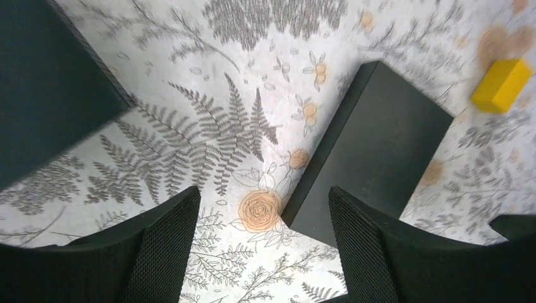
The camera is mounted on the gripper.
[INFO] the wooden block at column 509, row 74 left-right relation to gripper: Right.
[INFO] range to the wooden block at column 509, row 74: 26cm.
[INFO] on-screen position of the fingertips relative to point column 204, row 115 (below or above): Below.
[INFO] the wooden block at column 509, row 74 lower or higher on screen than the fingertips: Higher.
